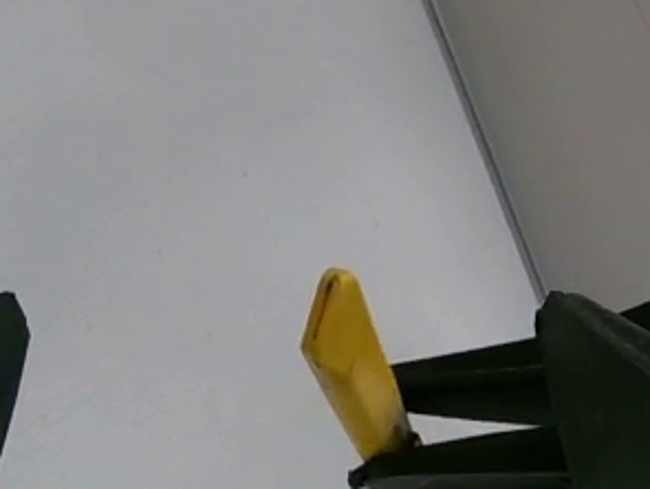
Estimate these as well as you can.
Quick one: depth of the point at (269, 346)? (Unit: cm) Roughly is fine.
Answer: 50
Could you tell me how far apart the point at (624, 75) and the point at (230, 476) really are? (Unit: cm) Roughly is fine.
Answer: 50
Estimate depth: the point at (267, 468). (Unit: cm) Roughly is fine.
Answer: 47
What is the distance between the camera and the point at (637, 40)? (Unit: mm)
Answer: 730
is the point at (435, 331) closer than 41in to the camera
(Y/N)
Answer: Y.
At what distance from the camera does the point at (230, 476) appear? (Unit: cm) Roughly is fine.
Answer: 45
